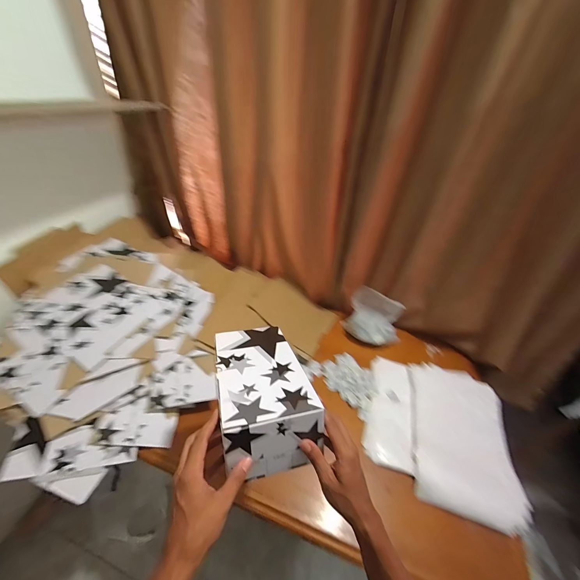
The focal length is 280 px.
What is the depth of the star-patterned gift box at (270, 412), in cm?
50.8
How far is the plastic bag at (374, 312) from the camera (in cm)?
107.4
